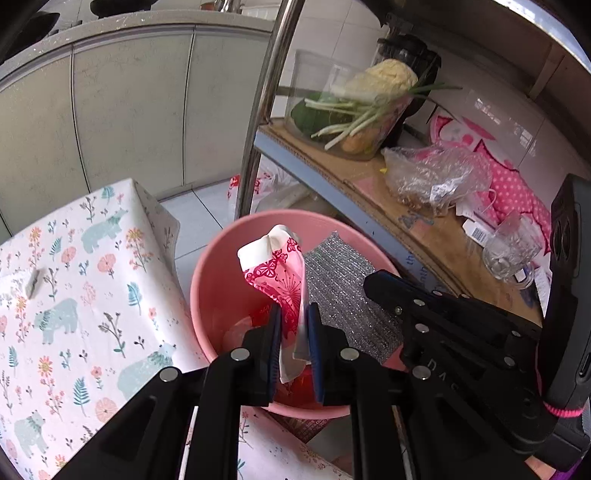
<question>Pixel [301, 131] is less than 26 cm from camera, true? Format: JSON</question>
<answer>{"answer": false}</answer>
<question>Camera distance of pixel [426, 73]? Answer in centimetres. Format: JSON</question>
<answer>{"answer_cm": 30.3}</answer>
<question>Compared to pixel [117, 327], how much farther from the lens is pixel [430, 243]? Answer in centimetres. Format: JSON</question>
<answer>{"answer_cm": 12.4}</answer>
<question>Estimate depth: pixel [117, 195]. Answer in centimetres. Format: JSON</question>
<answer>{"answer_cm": 22.7}</answer>
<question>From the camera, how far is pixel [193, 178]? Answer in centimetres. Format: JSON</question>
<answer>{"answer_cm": 92.4}</answer>
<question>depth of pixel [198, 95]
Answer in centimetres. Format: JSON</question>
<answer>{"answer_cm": 66.6}</answer>
